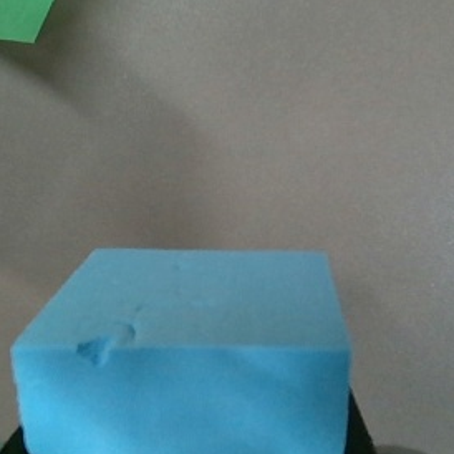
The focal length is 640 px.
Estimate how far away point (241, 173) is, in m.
0.23
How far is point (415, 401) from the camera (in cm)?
25.1
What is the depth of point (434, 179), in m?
0.23
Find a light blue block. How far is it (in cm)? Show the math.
Position in the image: (181, 376)
Edges: (22, 415), (347, 415)
Apparent span = 347 - 22 = 325 px
True span ≈ 5.8 cm
Depth = focal length × true span / apparent span = 640 × 5.8 / 325 = 11.4 cm
